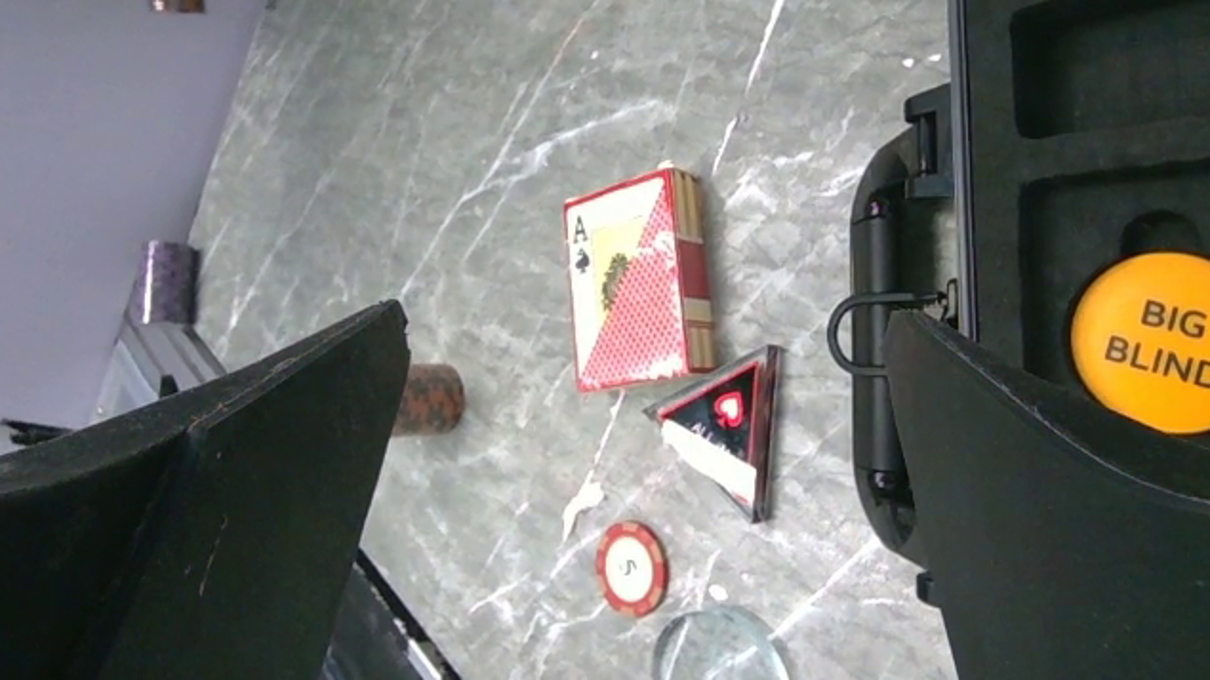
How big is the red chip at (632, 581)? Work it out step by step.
Physical size ≈ 4.0 cm
Edges: (632, 522), (632, 616)
Size in pixels = 616 - 522 = 94 px
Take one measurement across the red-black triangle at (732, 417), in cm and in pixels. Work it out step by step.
Physical size ≈ 5.0 cm
Edges: (710, 376), (769, 487)
Size in pixels = √((769 - 710)² + (487 - 376)²) = 126 px
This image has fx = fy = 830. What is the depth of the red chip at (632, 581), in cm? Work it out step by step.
Distance = focal length × physical size / size in pixels = 830 × 4.0 / 94 = 35.3 cm
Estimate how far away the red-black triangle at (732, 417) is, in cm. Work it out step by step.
Distance = focal length × physical size / size in pixels = 830 × 5.0 / 126 = 32.9 cm
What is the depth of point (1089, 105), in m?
0.249
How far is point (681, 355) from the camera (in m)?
0.343
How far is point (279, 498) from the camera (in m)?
0.102
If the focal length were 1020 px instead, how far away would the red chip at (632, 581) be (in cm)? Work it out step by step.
Distance = focal length × physical size / size in pixels = 1020 × 4.0 / 94 = 43.4 cm
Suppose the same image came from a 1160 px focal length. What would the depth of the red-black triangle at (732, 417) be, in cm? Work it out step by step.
Distance = focal length × physical size / size in pixels = 1160 × 5.0 / 126 = 46.0 cm
